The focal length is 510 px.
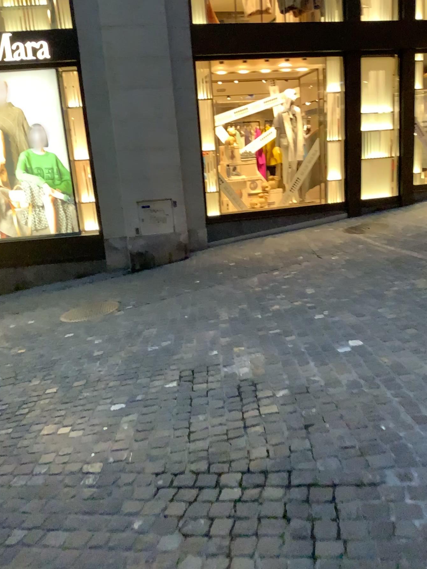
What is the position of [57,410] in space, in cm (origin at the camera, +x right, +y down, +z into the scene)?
(-104, 84, 336)

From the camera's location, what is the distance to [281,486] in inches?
85.0

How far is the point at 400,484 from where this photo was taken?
6.69ft

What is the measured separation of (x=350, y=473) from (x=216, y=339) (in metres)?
2.18

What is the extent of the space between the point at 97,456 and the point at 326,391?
1332 millimetres

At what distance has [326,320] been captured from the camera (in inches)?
167

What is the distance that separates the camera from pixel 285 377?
3257 millimetres

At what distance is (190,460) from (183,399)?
0.73 meters

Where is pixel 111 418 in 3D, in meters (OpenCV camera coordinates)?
(-0.62, 0.82, 3.10)

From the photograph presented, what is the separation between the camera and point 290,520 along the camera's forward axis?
1.94 metres

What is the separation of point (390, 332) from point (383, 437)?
1.43 m

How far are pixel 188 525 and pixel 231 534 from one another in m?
0.19

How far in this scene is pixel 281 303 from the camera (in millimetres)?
4936

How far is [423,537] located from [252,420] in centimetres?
116

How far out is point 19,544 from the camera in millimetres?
2063

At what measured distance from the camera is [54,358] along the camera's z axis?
4542mm

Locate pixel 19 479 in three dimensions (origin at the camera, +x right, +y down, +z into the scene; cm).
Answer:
(-99, 100, 258)

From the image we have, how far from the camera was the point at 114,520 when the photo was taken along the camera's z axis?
2.12 m
